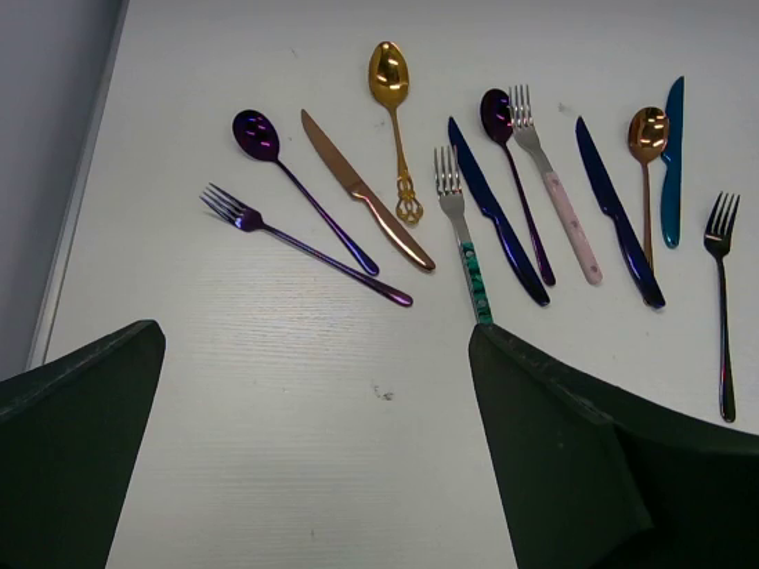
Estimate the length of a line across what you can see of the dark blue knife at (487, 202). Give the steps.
Actual size ≈ 19.9 cm
Endpoints: (448, 129), (543, 306)
Size in the image = √((543 − 448)² + (306 − 129)²) = 201 px
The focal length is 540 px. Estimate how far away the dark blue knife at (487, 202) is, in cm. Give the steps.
Distance = focal length × actual size / size in the image = 540 × 19.9 / 201 = 53.5 cm
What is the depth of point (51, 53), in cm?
51.2
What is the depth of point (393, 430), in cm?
43.1
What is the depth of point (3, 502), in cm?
8.0
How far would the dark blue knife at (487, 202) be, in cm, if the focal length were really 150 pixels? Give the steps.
Distance = focal length × actual size / size in the image = 150 × 19.9 / 201 = 14.9 cm
